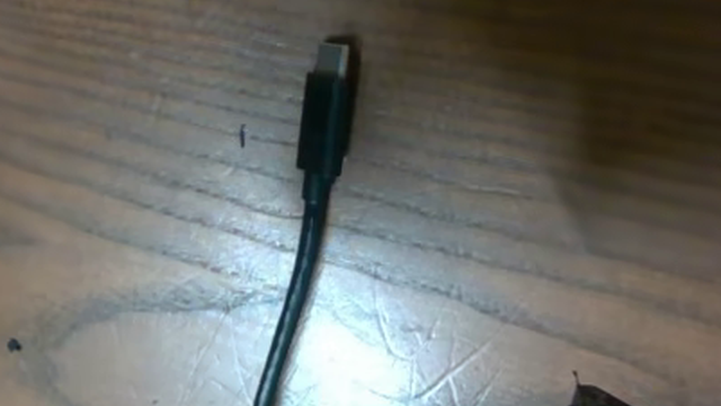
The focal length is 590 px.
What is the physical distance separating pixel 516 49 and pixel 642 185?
41mm

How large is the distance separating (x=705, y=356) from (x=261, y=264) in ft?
0.356

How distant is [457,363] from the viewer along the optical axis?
151 millimetres

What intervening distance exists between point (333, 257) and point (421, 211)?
0.025m

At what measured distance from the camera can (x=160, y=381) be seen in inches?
6.51

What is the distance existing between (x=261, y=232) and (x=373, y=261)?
30 mm

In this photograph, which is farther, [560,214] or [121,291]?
[121,291]

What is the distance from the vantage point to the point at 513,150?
136 mm

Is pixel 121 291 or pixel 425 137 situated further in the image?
pixel 121 291

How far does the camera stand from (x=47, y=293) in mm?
164

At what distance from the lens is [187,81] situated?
143 mm

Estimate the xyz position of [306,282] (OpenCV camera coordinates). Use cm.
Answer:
(-1.4, 2.1, 15.0)

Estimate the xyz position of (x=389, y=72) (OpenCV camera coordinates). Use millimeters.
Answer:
(6, -29, 136)

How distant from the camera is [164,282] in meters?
0.157

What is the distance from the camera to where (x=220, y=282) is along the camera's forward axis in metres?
0.155

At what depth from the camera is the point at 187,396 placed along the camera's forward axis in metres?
0.165

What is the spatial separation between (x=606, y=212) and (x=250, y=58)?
3.51 inches

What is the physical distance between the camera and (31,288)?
16.4 cm

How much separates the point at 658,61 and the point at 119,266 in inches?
5.53

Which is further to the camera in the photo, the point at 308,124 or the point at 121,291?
the point at 121,291

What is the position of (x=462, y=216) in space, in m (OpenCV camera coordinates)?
(0.024, 0.003, 0.142)
